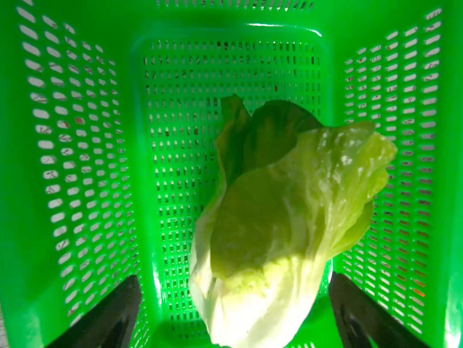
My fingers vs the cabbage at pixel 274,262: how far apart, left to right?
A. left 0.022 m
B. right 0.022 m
B
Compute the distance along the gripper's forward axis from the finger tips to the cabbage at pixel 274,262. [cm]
1.0 cm.
